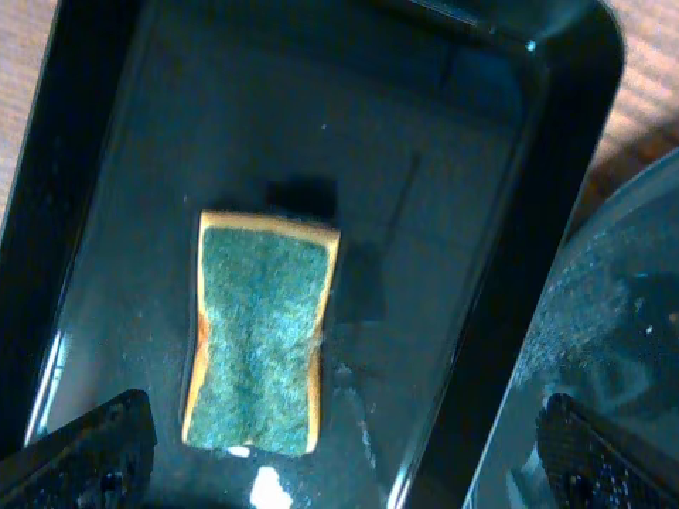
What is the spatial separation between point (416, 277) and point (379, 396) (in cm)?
5.8

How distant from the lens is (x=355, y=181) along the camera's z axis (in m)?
0.199

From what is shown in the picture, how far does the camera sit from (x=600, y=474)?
0.073m

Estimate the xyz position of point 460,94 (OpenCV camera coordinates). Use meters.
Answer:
(0.052, -0.070, 0.198)

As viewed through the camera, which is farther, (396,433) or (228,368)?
(396,433)

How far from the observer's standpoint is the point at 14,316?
6.75 inches

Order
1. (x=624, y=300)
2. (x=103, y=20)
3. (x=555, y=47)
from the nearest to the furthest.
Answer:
(x=103, y=20) → (x=555, y=47) → (x=624, y=300)

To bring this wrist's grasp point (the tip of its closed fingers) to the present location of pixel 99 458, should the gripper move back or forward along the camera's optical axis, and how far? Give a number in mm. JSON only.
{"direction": "back", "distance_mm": 19}

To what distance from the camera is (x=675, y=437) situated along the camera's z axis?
22.7 cm

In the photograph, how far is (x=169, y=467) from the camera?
0.681 feet

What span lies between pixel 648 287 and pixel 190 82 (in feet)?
0.744

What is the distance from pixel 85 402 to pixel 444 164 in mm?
188

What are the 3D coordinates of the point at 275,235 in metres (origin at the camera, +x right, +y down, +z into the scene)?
(-0.024, -0.007, 0.172)

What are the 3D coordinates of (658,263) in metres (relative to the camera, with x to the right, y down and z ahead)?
(0.151, 0.004, 0.213)

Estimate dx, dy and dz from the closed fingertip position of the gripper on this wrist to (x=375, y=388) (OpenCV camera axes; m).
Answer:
(0.016, 0.028, 0.116)

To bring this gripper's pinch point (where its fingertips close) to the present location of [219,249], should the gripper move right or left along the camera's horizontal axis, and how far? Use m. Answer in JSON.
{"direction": "left", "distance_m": 0.045}

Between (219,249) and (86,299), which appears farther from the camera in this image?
(86,299)

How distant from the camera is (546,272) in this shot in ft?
0.564

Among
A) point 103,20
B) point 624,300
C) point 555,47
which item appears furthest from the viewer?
point 624,300

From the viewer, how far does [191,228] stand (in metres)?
0.195

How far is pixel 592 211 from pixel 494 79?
0.076 m

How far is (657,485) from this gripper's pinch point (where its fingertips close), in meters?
0.055

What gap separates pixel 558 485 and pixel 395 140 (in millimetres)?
146

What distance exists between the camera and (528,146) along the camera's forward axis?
0.202 meters

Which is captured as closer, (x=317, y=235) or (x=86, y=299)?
(x=317, y=235)

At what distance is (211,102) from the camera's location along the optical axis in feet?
0.621

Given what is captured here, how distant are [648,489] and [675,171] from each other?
0.623ft
